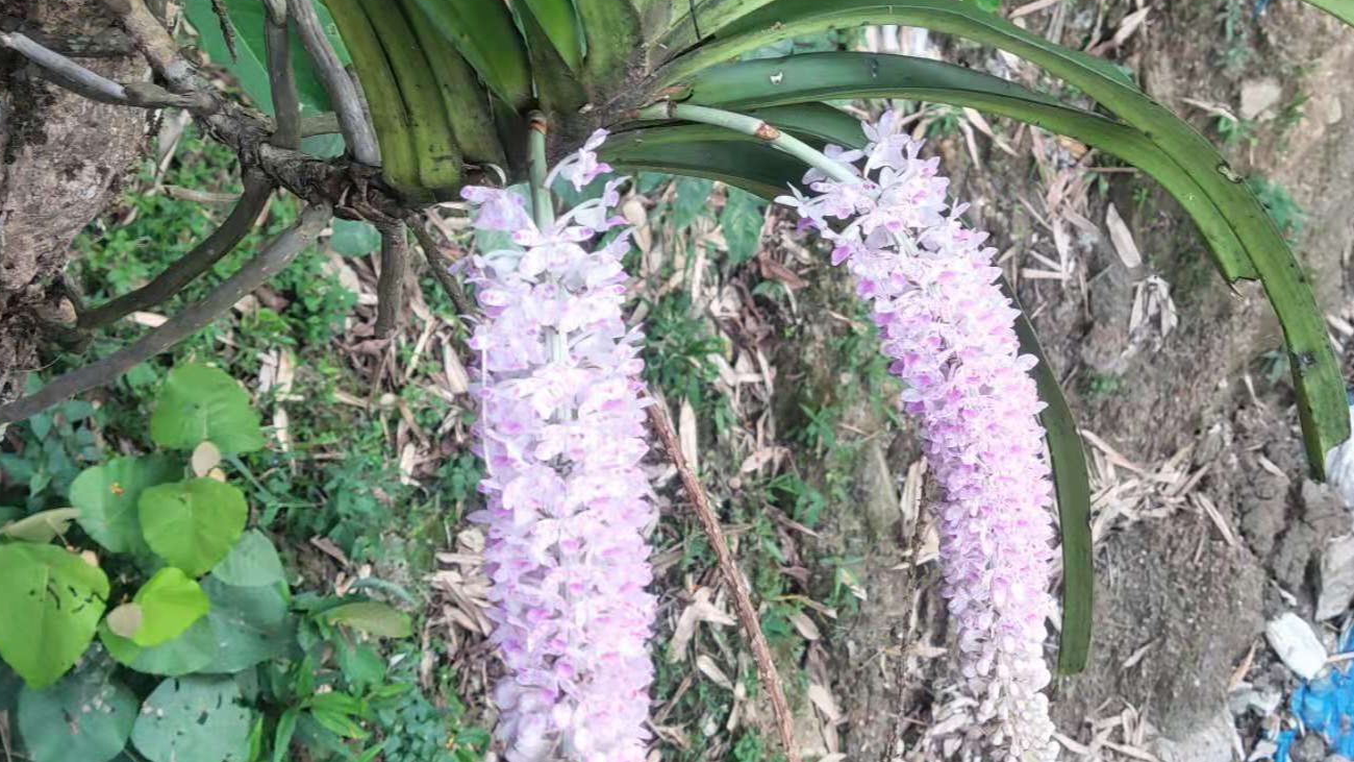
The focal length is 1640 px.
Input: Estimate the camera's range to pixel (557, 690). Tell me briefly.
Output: Depth: 54 cm.
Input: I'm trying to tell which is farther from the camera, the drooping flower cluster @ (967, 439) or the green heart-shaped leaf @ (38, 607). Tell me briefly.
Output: My answer is the green heart-shaped leaf.
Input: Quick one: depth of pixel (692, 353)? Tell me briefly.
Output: It's roughly 142 cm from the lens.
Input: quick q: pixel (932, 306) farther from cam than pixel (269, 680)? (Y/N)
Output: N.
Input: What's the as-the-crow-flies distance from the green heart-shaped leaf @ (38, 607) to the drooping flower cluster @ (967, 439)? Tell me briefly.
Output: Best guess: 65 cm.
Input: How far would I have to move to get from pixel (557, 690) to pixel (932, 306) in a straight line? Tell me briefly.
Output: Around 19 cm.
